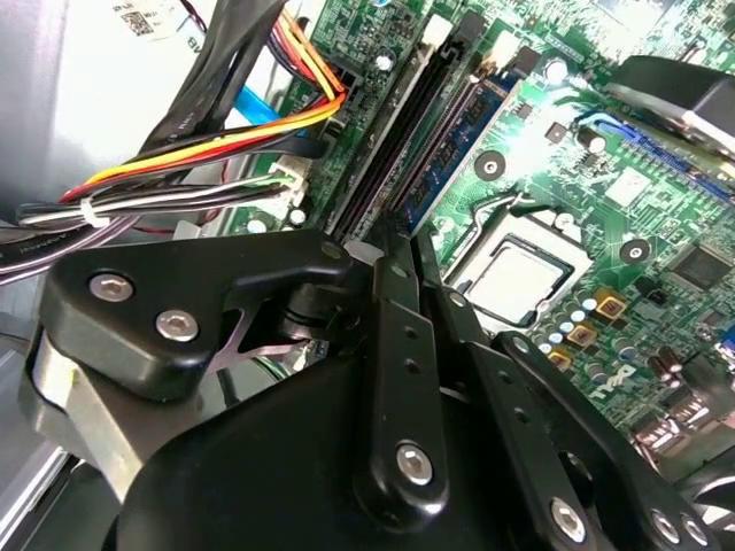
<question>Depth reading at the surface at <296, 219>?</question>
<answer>approx. 0.181 m</answer>
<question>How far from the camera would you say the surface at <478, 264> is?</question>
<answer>approx. 0.193 m</answer>
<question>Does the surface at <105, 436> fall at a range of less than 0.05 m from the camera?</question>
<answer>nope</answer>
